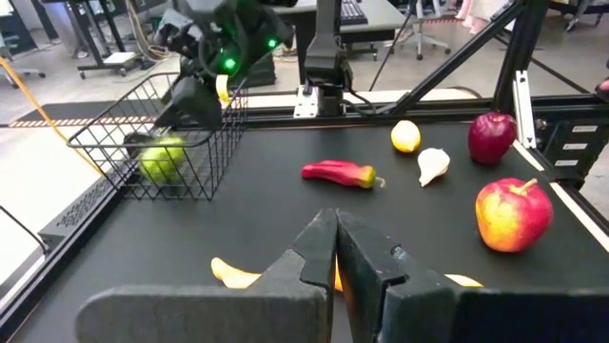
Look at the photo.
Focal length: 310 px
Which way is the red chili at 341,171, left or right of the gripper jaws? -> That's right.
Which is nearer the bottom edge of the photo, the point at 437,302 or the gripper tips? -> The point at 437,302 is closer to the bottom edge than the gripper tips.
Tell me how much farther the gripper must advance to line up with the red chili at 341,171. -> 374 millimetres along the approach axis.
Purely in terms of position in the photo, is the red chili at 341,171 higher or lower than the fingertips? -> The red chili at 341,171 is higher in the photo.
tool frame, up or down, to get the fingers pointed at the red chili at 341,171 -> Move down.
